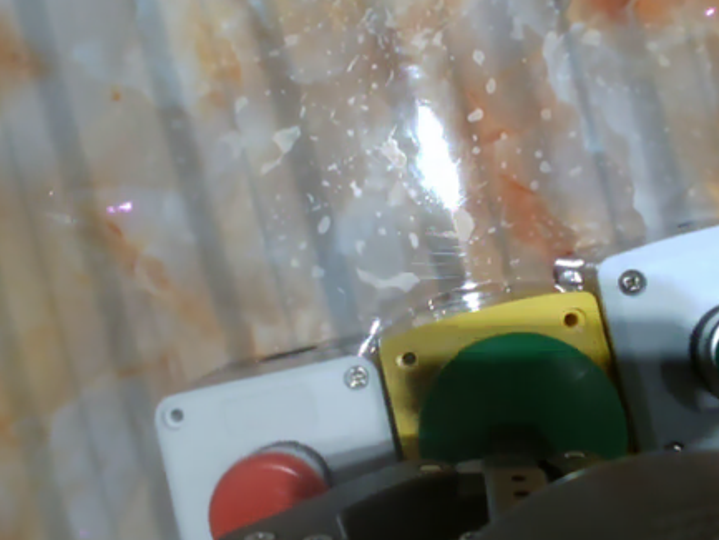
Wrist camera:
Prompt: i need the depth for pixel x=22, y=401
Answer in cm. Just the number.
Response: 31.1

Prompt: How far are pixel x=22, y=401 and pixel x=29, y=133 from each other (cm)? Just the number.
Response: 10.8

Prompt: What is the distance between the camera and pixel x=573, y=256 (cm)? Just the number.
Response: 29.4

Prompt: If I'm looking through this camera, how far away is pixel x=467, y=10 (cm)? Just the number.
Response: 29.5

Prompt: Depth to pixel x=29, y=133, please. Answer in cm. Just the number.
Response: 30.9

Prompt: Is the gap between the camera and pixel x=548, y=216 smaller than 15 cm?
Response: nope

